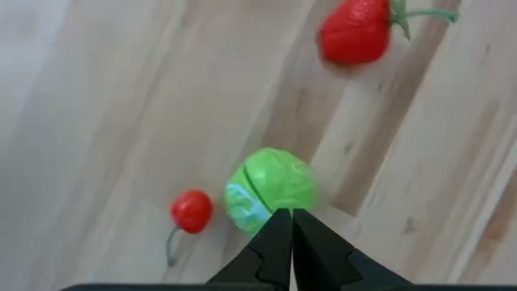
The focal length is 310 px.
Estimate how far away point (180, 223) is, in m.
0.179
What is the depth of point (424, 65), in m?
0.199
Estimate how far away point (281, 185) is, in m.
0.160
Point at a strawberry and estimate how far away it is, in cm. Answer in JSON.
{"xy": [355, 32], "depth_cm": 16.4}
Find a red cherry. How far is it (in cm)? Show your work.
Position in the image: (192, 205)
Edges: (178, 196), (207, 225)
Size in the image = √((207 - 178)² + (225 - 196)²) = 41 px
Actual size ≈ 2.4 cm
Depth = focal length × actual size / size in the image = 310 × 2.4 / 41 = 18.1 cm
